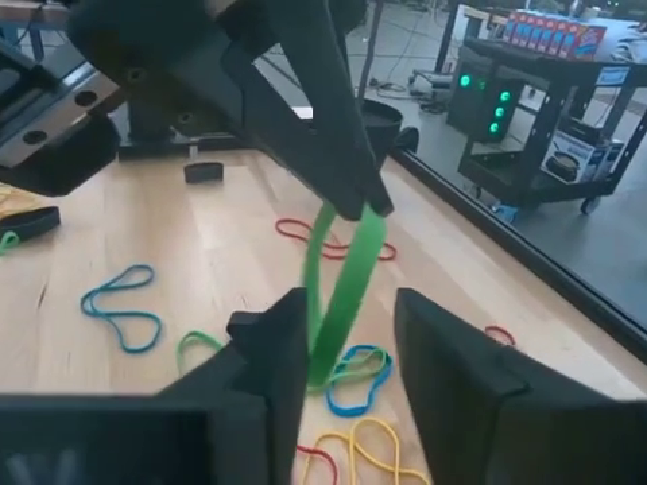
[request] Would you say pixel (x=157, y=204) or pixel (x=619, y=115) is farther from the camera? Return JSON.
[reply] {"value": "pixel (x=619, y=115)"}
[request] Would you say pixel (x=463, y=301) or pixel (x=448, y=160) is farther from the camera? Return JSON.
[reply] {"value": "pixel (x=448, y=160)"}
[request] Would you say pixel (x=601, y=256) or pixel (x=126, y=240) is farther from the camera? Return JSON.
[reply] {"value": "pixel (x=601, y=256)"}
[request] Where along the depth axis is pixel (x=549, y=241), counting from the camera? Measure in centimetres. Return JSON.
[reply] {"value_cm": 232}
